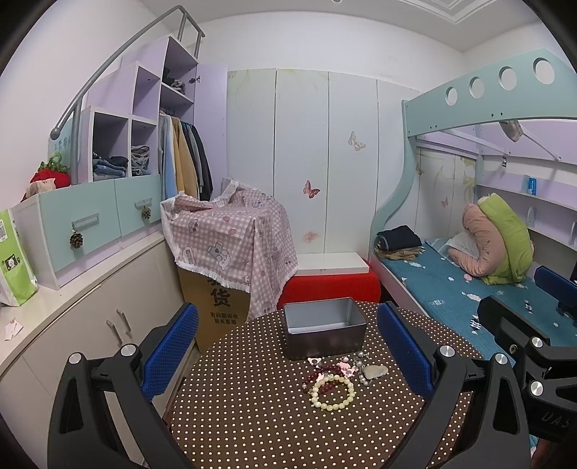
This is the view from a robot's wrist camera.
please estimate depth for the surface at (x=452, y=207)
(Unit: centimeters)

166.0 cm

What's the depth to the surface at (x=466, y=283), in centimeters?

107.4 cm

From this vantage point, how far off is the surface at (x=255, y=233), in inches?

36.7 in

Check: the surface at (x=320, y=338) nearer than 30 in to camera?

yes

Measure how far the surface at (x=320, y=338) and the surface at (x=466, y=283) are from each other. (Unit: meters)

1.299 m

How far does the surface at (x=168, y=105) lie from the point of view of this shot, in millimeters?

1222 mm

